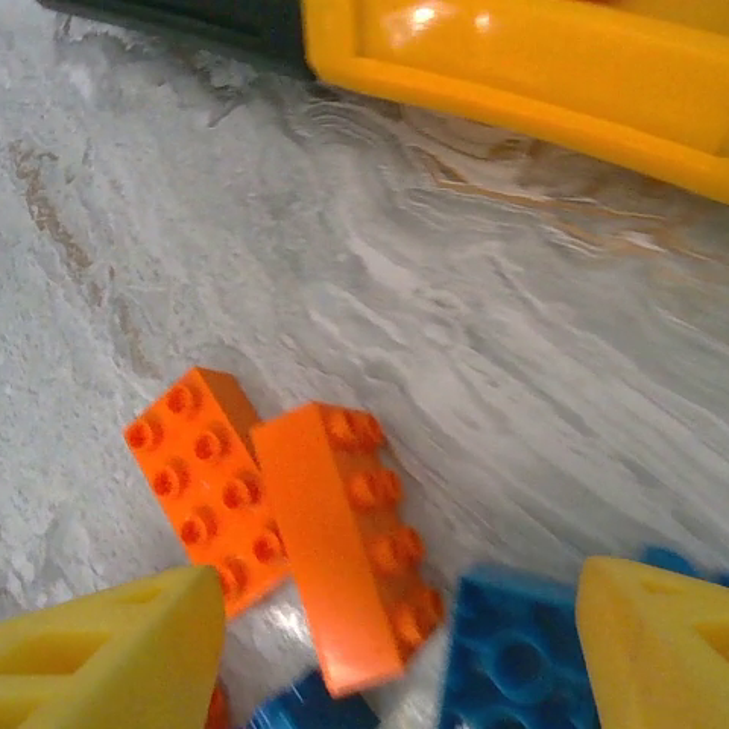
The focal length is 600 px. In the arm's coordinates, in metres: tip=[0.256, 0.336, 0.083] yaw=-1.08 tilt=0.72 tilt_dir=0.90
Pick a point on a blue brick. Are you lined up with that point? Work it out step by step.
Blue brick: pixel (514, 669)
Where the gripper would land, going straight down: (484, 548)
Gap right in the image: about 0.009 m
Gap up in the image: about -0.023 m
Image right, in the arm's axes = (cos(yaw), sin(yaw)) = (cos(-1.08), sin(-1.08)) = (0.471, -0.882)
Image up, in the arm's axes = (-sin(yaw), cos(yaw)) = (0.882, 0.471)
Move = gap right * image right + gap up * image up = 0.009 * (0.471, -0.882) + (-0.023) * (0.882, 0.471) = (-0.016, -0.019) m
Target = tip + move = (0.256, 0.336) + (-0.016, -0.019) = (0.240, 0.317) m
Length of the move = sqrt((-0.016)^2 + (-0.019)^2) = 0.025 m
Lined up (within 0.02 m)? 0.025 >= 0.02, so no
